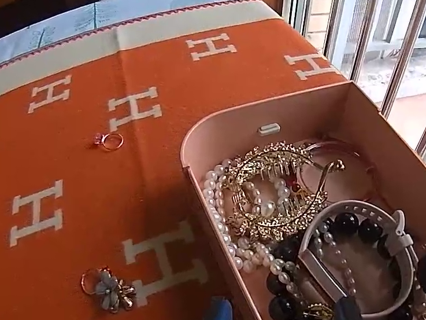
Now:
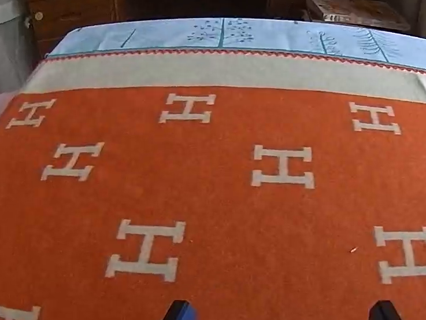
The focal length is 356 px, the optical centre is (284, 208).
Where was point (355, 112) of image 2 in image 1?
[34, 96]
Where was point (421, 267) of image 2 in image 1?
[44, 221]
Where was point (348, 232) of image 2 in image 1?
out of view
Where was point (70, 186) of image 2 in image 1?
out of view
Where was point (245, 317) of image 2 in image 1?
out of view
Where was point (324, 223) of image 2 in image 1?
out of view
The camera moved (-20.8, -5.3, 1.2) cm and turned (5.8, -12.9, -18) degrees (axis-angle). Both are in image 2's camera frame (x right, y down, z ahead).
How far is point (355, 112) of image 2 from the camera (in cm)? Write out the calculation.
Match in image 1: (34, 96)
Lens distortion: too large to triangulate
Depth ≈ 32.7 cm
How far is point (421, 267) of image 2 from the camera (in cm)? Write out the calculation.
Match in image 1: (44, 221)
Lens distortion: too large to triangulate
Depth ≈ 22.6 cm
